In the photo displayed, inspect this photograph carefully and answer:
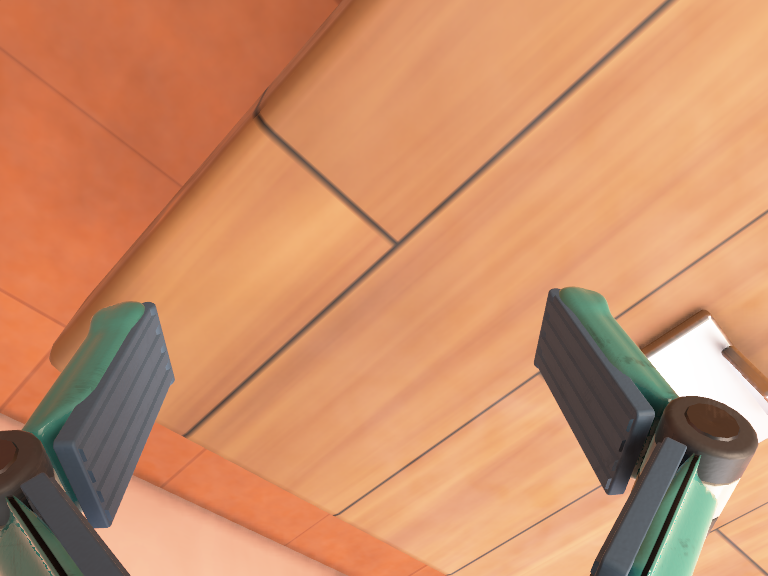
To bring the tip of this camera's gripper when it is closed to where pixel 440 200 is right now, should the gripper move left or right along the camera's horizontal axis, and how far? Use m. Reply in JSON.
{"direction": "right", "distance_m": 0.026}

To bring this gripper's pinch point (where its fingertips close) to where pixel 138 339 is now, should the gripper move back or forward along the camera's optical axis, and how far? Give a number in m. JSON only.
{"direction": "back", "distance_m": 0.020}

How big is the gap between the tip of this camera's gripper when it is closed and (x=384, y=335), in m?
0.07

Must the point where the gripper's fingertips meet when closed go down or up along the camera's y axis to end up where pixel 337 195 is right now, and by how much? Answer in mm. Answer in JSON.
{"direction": "up", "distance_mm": 43}

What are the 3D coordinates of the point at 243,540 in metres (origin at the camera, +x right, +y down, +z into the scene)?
(-0.374, 0.672, 1.392)

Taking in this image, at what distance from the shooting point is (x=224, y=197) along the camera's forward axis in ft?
0.57

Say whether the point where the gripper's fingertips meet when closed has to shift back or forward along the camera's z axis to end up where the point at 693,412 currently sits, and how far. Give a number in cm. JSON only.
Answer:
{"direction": "back", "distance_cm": 4.2}

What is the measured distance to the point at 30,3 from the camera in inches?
29.39

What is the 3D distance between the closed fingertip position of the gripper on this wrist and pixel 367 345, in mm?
76

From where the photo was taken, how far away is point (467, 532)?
0.936ft

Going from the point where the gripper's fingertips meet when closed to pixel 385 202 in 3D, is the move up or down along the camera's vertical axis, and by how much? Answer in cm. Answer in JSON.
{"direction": "up", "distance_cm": 4.1}

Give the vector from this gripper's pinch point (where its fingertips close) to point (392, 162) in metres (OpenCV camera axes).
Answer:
(0.010, -0.053, 0.036)

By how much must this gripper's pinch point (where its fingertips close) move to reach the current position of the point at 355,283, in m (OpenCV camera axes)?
(-0.004, -0.013, 0.059)

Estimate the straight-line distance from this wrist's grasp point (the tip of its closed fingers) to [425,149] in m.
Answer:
0.07

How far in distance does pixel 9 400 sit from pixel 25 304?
26.9 cm

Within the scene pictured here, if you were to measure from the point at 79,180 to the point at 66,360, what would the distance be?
32.08 inches

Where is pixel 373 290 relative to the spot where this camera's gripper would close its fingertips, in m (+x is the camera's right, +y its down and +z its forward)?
(0.003, -0.010, 0.062)

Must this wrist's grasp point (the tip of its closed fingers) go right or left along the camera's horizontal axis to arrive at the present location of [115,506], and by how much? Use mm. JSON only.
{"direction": "left", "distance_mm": 45}

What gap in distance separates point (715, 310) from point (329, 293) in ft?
0.52

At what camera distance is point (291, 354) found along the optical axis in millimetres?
210
